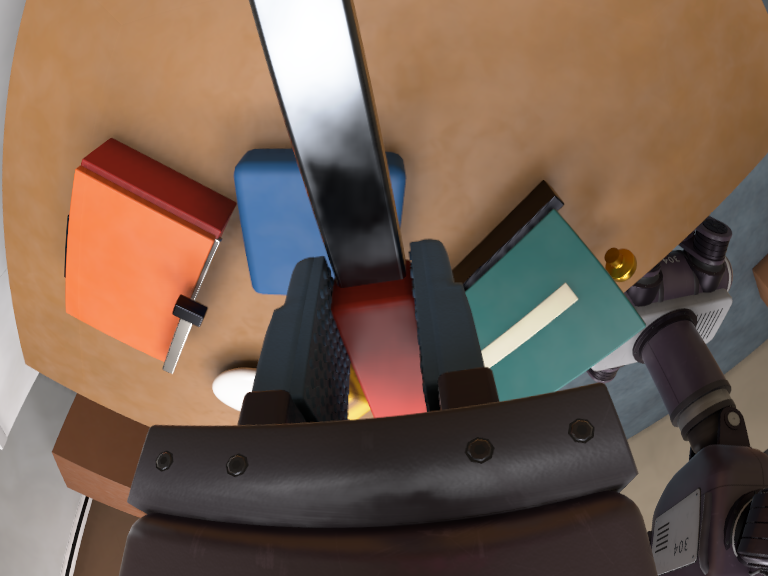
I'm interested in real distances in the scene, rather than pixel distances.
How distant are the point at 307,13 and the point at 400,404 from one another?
0.135 meters

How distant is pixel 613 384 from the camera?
2.012m

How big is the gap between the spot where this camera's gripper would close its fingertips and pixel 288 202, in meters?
0.219

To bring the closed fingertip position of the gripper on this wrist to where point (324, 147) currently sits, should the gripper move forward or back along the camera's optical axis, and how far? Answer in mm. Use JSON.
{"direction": "back", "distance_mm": 41}

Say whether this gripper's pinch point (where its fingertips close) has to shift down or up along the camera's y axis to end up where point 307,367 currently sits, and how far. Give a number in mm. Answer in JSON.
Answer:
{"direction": "down", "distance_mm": 17}

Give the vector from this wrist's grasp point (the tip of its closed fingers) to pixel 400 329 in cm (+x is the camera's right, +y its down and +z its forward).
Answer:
(0.7, 1.1, -1.1)

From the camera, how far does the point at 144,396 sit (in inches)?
24.73

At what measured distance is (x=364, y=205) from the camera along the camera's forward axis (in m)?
0.101

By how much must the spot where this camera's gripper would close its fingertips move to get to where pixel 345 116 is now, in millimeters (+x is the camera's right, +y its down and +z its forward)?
(-7, -42, -46)

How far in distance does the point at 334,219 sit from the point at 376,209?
12mm

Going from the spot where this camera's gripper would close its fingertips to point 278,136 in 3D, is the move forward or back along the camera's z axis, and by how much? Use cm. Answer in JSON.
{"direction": "forward", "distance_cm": 19.8}

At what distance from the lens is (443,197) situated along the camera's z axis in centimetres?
37.6

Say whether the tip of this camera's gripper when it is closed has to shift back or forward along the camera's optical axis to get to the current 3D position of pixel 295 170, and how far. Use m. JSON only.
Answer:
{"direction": "forward", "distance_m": 0.173}

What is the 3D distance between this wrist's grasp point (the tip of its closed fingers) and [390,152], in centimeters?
23.5

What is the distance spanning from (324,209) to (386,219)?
0.056 feet

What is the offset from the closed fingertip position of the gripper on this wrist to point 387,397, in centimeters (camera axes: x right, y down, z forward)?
(0.3, 4.1, 1.5)

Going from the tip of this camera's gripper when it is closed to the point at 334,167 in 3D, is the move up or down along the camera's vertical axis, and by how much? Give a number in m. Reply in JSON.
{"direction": "up", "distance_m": 0.032}

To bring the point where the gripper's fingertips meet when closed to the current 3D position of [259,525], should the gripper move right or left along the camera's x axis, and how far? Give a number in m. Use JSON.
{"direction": "left", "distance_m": 0.019}

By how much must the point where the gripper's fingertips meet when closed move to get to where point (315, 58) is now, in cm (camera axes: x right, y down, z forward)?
(-1.3, -5.3, -5.6)

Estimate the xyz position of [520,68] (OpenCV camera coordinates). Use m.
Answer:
(0.119, -0.191, 0.288)
